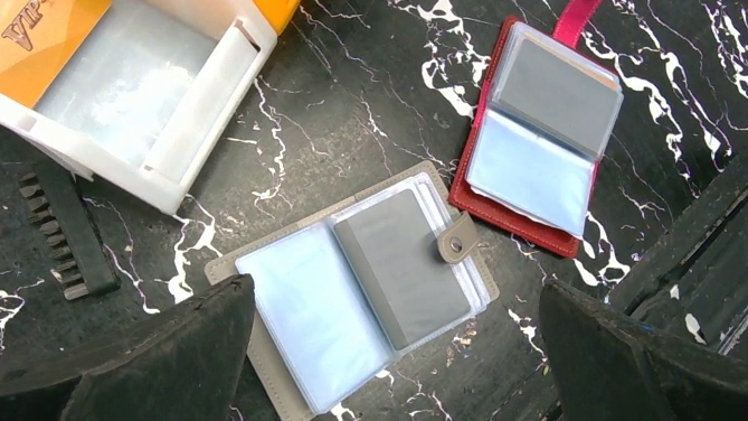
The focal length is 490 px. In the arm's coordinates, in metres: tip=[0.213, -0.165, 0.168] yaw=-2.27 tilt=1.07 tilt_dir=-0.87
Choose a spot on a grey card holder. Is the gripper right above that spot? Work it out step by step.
Grey card holder: pixel (370, 273)
Spot straight below the gripper: (325, 297)
Gap right in the picture ≈ 0.027 m
Gap up in the picture ≈ 0.015 m
Picture right, in the arm's axes = (cos(yaw), sin(yaw)) = (cos(-2.27), sin(-2.27)) = (-0.644, -0.765)
Picture up, in the arm's axes = (-sin(yaw), cos(yaw)) = (0.765, -0.644)
Move = gap right × picture right + gap up × picture up = 0.027 × (-0.644, -0.765) + 0.015 × (0.765, -0.644) = (-0.006, -0.030) m
Target = tip + move = (0.213, -0.165) + (-0.006, -0.030) = (0.207, -0.195) m
Distance to move = √((-0.006)² + (-0.030)²) = 0.031 m
Lined up (within 0.02 m)? 0.031 ≥ 0.02, so no
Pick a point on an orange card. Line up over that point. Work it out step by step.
Orange card: pixel (27, 16)
Spot straight below the gripper: (325, 297)
Gap right in the picture ≈ -0.169 m
Gap up in the picture ≈ 0.151 m
Picture right, in the arm's axes = (cos(yaw), sin(yaw)) = (cos(-2.27), sin(-2.27)) = (-0.644, -0.765)
Picture up, in the arm's axes = (-sin(yaw), cos(yaw)) = (0.765, -0.644)
Move = gap right × picture right + gap up × picture up = -0.169 × (-0.644, -0.765) + 0.151 × (0.765, -0.644) = (0.224, 0.032) m
Target = tip + move = (0.213, -0.165) + (0.224, 0.032) = (0.437, -0.133) m
Distance to move = √(0.224² + 0.032²) = 0.226 m
Lined up before the move (within 0.02 m)? 0.226 ≥ 0.02, so no
